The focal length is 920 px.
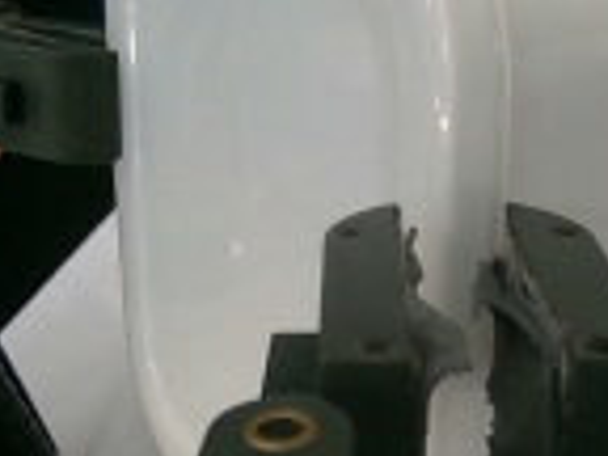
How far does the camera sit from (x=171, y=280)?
206 mm

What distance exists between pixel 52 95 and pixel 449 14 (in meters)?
0.123

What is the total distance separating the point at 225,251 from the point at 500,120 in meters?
0.090

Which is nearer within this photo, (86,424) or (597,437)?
(597,437)

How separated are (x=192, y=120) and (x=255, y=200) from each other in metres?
0.025

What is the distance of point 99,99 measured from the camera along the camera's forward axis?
0.209m

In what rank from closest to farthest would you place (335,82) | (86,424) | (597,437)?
1. (597,437)
2. (335,82)
3. (86,424)

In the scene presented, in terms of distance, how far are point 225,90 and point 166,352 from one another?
0.216 feet

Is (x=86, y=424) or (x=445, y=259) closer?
(x=445, y=259)

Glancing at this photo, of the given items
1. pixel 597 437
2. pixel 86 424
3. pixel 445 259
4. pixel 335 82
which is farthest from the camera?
pixel 86 424

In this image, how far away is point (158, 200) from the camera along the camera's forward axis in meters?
0.207

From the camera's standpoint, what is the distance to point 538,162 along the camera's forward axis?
0.126m

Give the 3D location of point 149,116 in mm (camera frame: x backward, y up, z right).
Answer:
(-203, 24, -33)

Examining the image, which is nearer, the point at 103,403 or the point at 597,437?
the point at 597,437

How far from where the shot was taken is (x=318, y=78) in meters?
0.146

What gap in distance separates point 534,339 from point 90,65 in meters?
0.144

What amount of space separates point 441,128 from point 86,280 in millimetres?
449

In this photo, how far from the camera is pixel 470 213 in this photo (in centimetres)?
10.9

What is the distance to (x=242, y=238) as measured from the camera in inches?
7.14

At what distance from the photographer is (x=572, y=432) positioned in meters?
0.074

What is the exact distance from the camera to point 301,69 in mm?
151

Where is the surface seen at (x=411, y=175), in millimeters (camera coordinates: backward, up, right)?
(-116, 7, 14)

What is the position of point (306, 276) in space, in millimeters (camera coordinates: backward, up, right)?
(-167, -9, 1)
